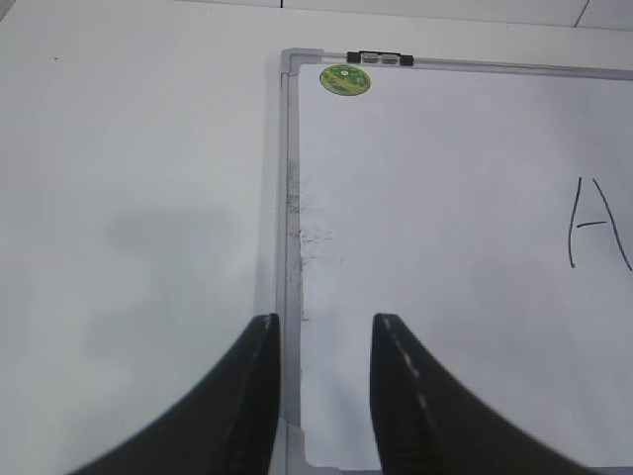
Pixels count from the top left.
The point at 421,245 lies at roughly 37 centimetres from the camera.
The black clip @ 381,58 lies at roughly 52 centimetres from the camera.
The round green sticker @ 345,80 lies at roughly 49 centimetres from the camera.
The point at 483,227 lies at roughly 39 centimetres from the camera.
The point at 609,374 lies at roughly 32 centimetres from the camera.
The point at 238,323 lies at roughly 32 centimetres from the camera.
